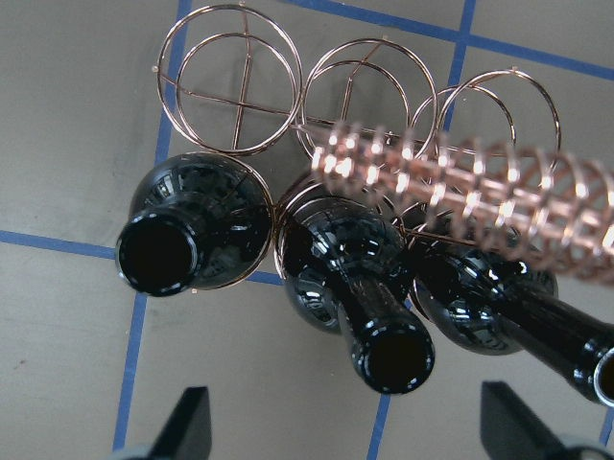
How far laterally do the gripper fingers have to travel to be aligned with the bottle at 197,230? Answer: 4.7 centimeters to the left to line up with the bottle at 197,230.
